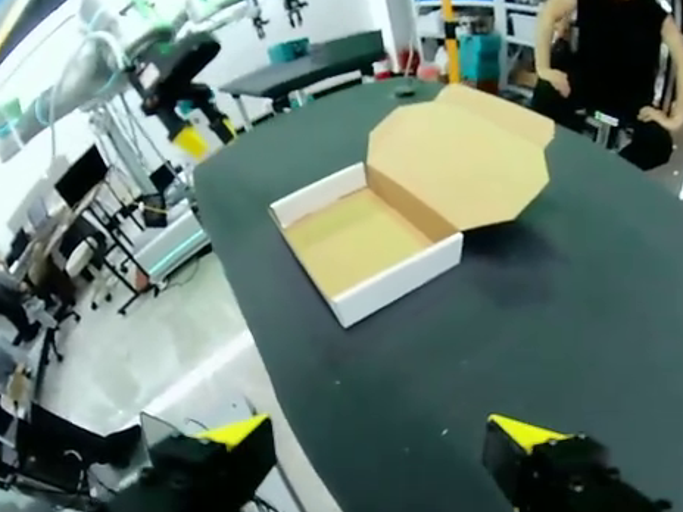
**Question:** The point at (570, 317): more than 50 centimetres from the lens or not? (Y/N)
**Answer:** N

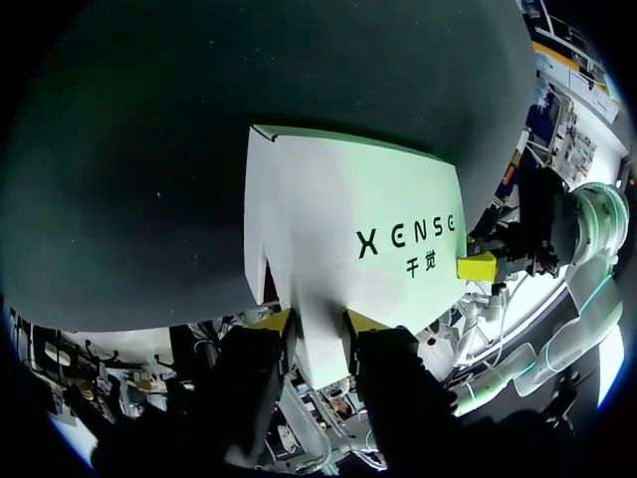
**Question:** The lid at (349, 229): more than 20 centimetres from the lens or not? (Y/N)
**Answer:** N

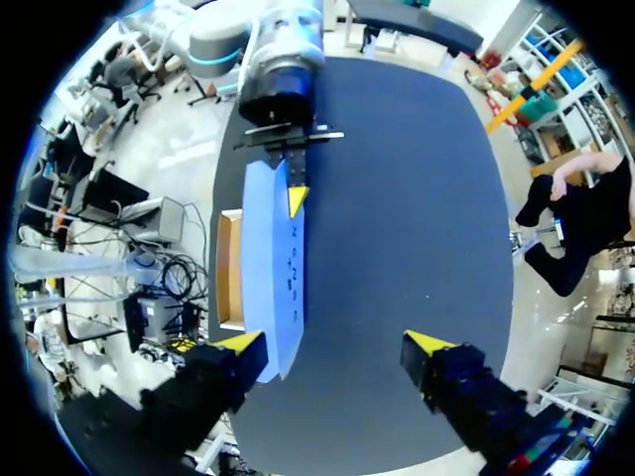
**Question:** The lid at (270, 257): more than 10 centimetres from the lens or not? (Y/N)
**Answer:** Y

